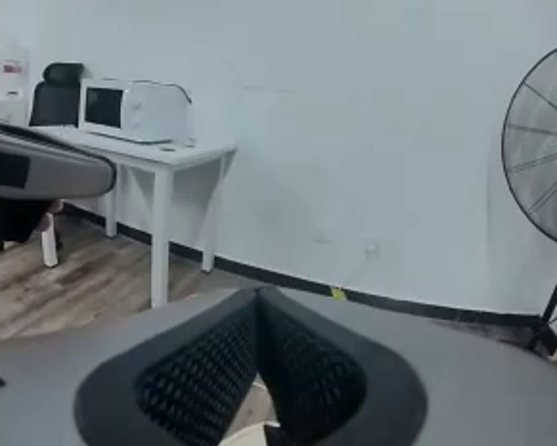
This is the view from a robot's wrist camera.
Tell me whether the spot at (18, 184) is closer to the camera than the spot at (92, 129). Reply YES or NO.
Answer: YES
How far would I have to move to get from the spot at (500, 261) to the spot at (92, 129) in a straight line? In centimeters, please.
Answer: ~217.1 cm
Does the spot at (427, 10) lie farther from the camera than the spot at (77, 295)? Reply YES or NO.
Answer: NO
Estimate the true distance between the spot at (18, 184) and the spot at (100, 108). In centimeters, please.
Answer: ~126.1 cm
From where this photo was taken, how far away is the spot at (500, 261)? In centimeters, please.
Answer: ~140.6 cm
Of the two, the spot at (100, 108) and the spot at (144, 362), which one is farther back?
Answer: the spot at (100, 108)
